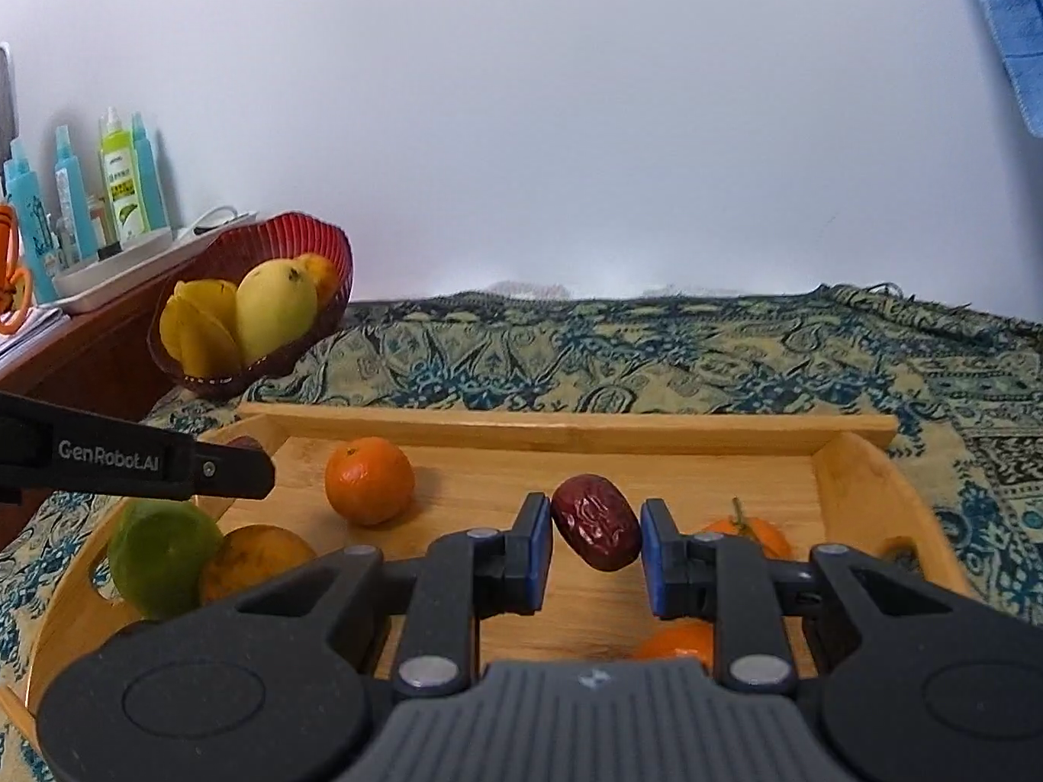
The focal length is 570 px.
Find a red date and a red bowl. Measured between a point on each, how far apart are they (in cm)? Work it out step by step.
Red date: pixel (593, 516), depth ≈ 13.9 cm
Red bowl: pixel (291, 234), depth ≈ 51.1 cm
Difference across the image ≈ 35.9 cm
Depth difference = 51.1 - 13.9 = 37.2 cm
Total distance = √(difference across the image² + depth difference²) = √(35.9² + 37.2²) = 51.7 cm
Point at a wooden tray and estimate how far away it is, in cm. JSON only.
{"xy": [817, 475], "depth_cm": 24.2}
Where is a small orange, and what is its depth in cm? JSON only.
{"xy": [368, 475], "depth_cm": 22.9}
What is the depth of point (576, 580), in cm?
20.6
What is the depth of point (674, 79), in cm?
49.8
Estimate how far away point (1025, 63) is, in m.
0.363
